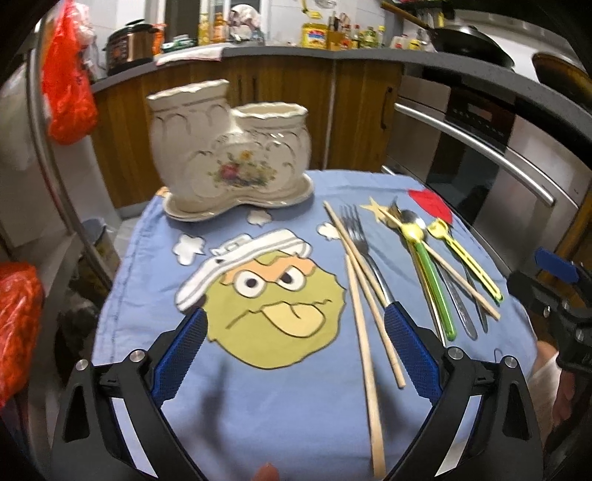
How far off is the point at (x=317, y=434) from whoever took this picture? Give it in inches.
That's 4.2 inches.
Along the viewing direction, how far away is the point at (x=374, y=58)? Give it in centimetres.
Around 53.8 centimetres.
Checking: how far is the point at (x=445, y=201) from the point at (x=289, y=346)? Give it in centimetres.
About 55.3 centimetres apart.
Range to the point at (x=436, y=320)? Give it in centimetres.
16.7 centimetres from the camera.
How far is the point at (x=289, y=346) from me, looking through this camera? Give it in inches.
Depth: 6.1 inches.
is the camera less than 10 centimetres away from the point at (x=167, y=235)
no
